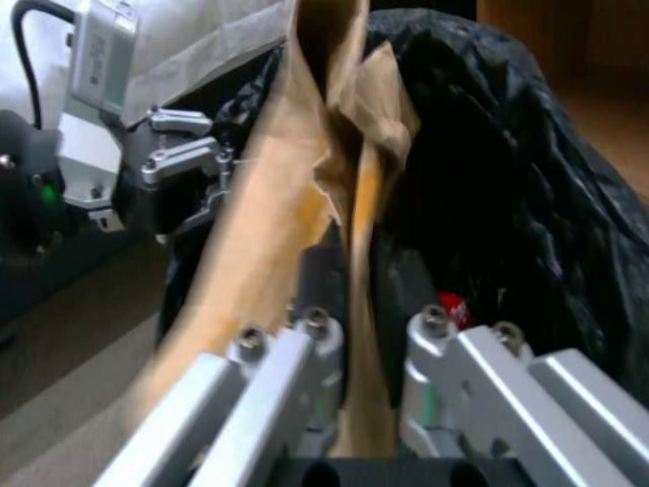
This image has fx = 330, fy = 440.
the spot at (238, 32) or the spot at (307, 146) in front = the spot at (307, 146)
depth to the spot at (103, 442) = 0.585 metres
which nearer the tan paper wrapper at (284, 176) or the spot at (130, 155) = the tan paper wrapper at (284, 176)
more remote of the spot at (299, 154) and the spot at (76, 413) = the spot at (76, 413)
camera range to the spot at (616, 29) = 0.694 metres
